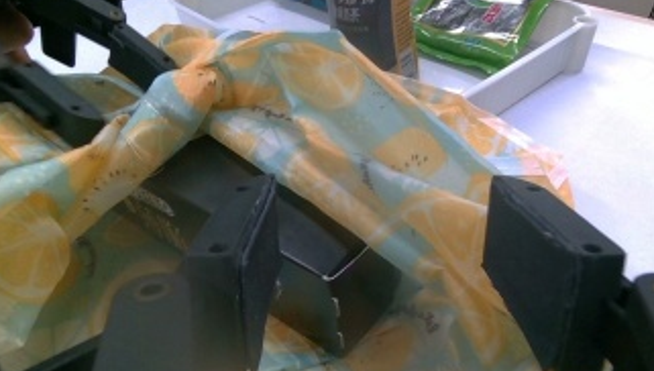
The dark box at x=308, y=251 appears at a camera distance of 14.5 cm.
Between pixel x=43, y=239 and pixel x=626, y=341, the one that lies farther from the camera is pixel x=43, y=239.
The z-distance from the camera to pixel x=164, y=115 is 16.5 cm.
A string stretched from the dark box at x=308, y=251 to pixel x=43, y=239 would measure 9.0 cm.
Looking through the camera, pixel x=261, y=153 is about 16.3 cm away.
